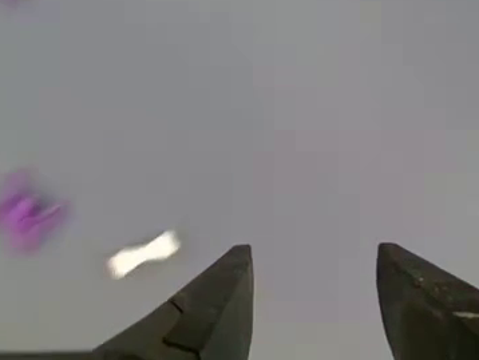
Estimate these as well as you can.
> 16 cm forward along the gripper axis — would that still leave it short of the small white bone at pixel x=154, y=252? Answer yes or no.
No.
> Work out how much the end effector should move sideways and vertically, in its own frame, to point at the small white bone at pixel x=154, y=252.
Left: 6.0 cm / down: 2.8 cm.
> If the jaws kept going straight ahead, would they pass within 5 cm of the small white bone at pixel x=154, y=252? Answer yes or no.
No.
